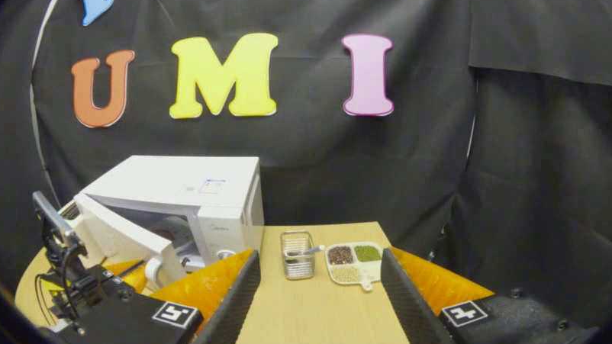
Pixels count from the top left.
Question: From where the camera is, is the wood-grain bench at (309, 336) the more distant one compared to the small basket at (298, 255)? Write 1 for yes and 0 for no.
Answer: 0

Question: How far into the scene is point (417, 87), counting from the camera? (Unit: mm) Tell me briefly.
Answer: 716 mm, roughly.

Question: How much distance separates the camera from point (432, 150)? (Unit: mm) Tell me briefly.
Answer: The camera is 803 mm from point (432, 150).

